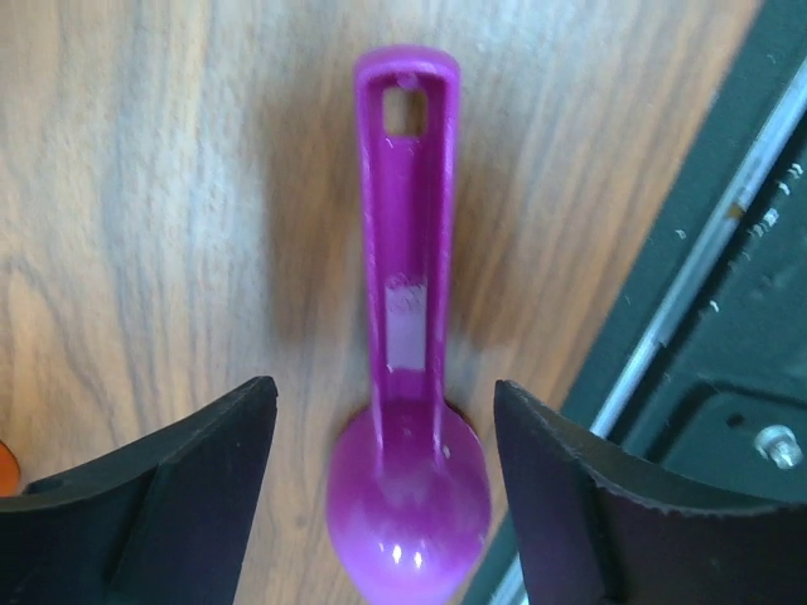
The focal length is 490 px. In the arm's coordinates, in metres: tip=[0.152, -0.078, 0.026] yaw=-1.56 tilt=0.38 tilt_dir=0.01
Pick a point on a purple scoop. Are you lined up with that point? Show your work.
Purple scoop: pixel (407, 482)
Spot straight below the gripper: (384, 382)
Error right in the picture ≈ 0.008 m
Error up in the picture ≈ -0.025 m
Picture right, in the arm's axes = (cos(yaw), sin(yaw)) = (cos(-1.56), sin(-1.56)) = (0.011, -1.000)
Picture up, in the arm's axes = (-sin(yaw), cos(yaw)) = (1.000, 0.011)
Move = error right × picture right + error up × picture up = 0.008 × (0.011, -1.000) + (-0.025) × (1.000, 0.011) = (-0.025, -0.008) m
New position = tip + move = (0.152, -0.078) + (-0.025, -0.008) = (0.127, -0.086) m
Length of the move = √((-0.025)² + (-0.008)²) = 0.026 m
Lined up (within 0.02 m)? 0.026 ≥ 0.02, so no
